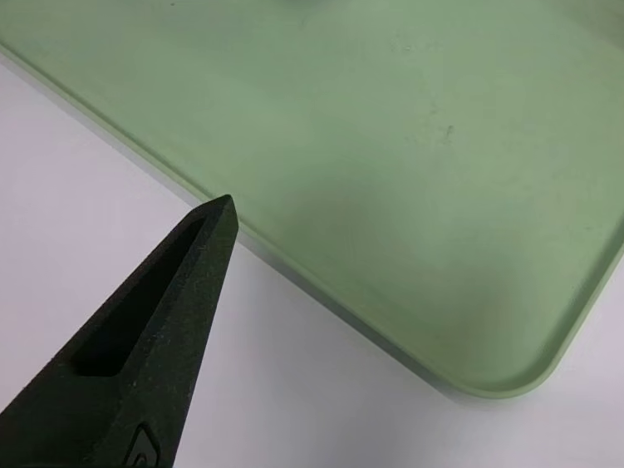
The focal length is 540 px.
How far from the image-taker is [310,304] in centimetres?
26.1

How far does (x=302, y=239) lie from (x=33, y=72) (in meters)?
0.179

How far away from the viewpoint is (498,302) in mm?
248

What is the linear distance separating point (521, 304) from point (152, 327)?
20.5cm

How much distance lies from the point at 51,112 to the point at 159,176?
75mm

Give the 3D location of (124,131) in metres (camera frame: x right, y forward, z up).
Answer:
(-0.099, 0.307, 0.055)

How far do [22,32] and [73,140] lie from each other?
0.083 m

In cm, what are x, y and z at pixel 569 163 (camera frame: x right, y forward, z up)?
(13.8, 27.2, 3.8)

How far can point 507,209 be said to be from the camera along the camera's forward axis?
0.872 feet

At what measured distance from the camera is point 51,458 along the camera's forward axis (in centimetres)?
6.5

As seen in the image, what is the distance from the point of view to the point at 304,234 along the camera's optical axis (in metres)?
0.273

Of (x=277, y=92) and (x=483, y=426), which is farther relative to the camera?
(x=277, y=92)

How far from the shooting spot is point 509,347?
240 millimetres

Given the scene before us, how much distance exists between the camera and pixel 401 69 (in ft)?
1.001

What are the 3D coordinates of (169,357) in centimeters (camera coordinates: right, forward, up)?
(-2.1, 8.6, -1.9)

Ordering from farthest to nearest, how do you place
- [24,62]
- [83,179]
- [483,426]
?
[24,62]
[83,179]
[483,426]

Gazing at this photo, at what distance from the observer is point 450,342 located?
0.801 ft

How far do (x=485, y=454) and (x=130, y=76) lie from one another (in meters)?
0.272

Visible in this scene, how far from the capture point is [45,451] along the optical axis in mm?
66

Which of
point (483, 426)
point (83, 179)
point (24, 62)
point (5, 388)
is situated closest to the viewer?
point (483, 426)

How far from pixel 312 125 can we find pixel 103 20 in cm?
14.5

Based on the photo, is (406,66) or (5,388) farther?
(406,66)

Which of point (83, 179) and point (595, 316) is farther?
point (83, 179)
